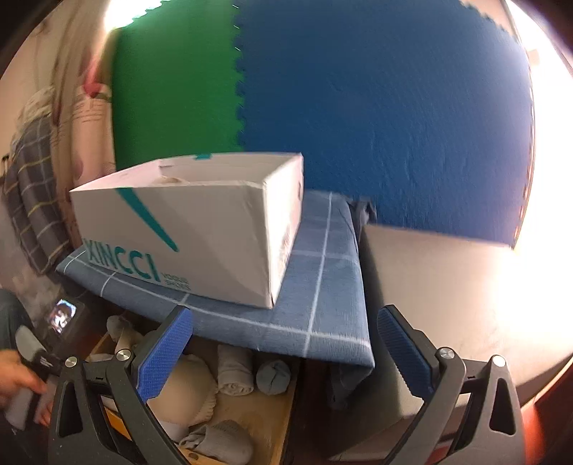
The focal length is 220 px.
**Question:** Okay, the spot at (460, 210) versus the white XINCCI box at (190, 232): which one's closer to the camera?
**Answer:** white XINCCI box at (190, 232)

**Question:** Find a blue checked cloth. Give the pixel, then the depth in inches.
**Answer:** (322, 282), 9.2 inches

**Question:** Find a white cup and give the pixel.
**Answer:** white cup not visible

